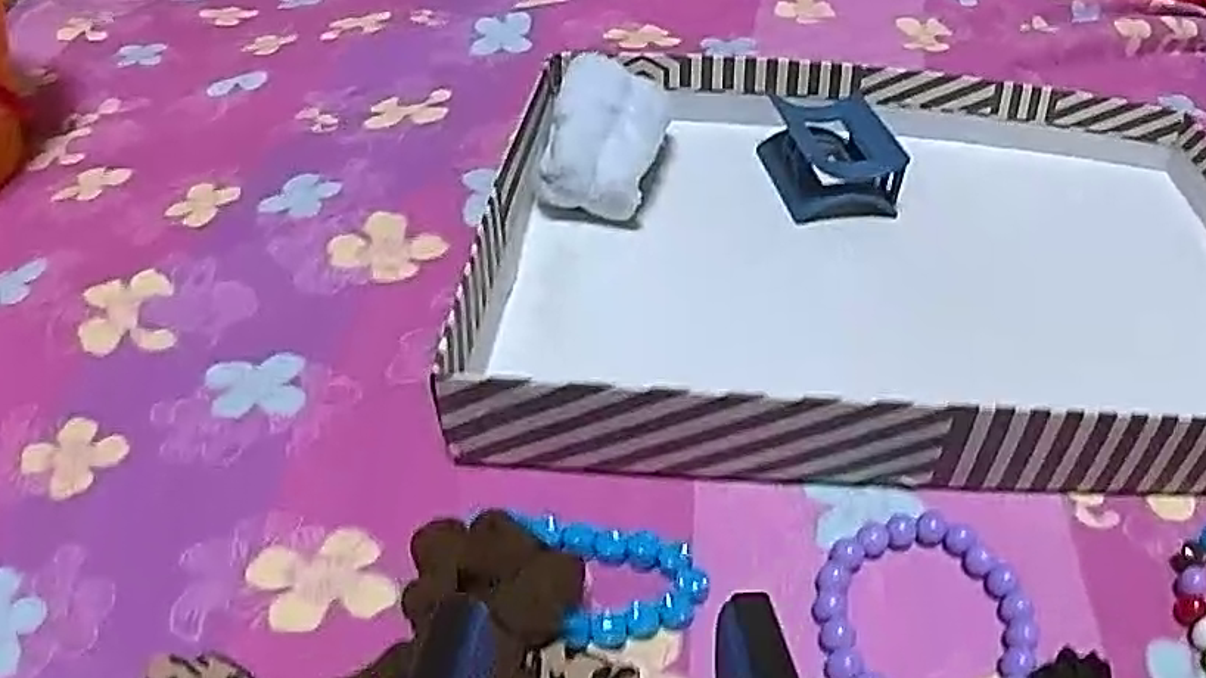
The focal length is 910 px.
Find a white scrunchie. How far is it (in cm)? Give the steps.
Location: (605, 145)
Endpoints: (549, 124), (659, 158)
Span in pixels = √((659 - 549)² + (158 - 124)²) = 115 px
Real span ≈ 4.6 cm
Depth = focal length · real span / span in pixels = 910 · 4.6 / 115 = 36.4 cm
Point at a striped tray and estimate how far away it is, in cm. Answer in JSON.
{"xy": [919, 439], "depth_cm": 24.6}
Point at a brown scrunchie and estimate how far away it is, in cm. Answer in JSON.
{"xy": [499, 565], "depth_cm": 21.9}
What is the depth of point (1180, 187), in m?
0.388
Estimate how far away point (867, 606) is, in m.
0.236
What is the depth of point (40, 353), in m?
0.319
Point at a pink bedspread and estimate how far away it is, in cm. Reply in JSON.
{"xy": [167, 167], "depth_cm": 43.1}
